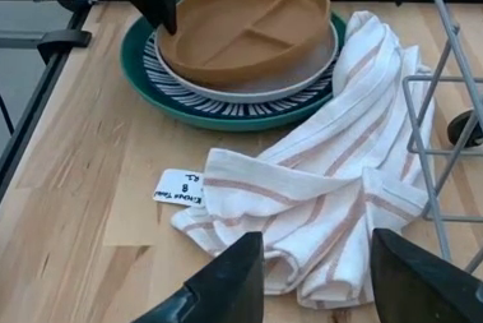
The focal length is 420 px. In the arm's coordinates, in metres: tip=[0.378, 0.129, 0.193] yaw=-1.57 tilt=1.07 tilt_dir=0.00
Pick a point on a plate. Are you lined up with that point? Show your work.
Plate: pixel (250, 115)
Spot straight below the gripper: below the picture
Gap right in the picture ≈ -0.037 m
Gap up in the picture ≈ 0.239 m
Picture right, in the arm's axes = (cos(yaw), sin(yaw)) = (cos(-1.57), sin(-1.57)) = (0.001, -1.000)
Picture up, in the arm's axes = (-sin(yaw), cos(yaw)) = (1.000, 0.001)
Move = gap right × picture right + gap up × picture up = -0.037 × (0.001, -1.000) + 0.239 × (1.000, 0.001) = (0.239, 0.037) m
New position = tip + move = (0.378, 0.129) + (0.239, 0.037) = (0.617, 0.166) m
Length of the move = √(0.239² + 0.037²) = 0.242 m
Lined up (within 0.02 m)? 0.242 ≥ 0.02, so no
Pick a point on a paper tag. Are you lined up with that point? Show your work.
Paper tag: pixel (179, 189)
Spot straight below the gripper: below the picture
Gap right in the picture ≈ -0.098 m
Gap up in the picture ≈ 0.177 m
Picture right, in the arm's axes = (cos(yaw), sin(yaw)) = (cos(-1.57), sin(-1.57)) = (0.001, -1.000)
Picture up, in the arm's axes = (-sin(yaw), cos(yaw)) = (1.000, 0.001)
Move = gap right × picture right + gap up × picture up = -0.098 × (0.001, -1.000) + 0.177 × (1.000, 0.001) = (0.177, 0.098) m
New position = tip + move = (0.378, 0.129) + (0.177, 0.098) = (0.555, 0.227) m
Length of the move = √(0.177² + 0.098²) = 0.202 m
Lined up (within 0.02 m)? 0.202 ≥ 0.02, so no
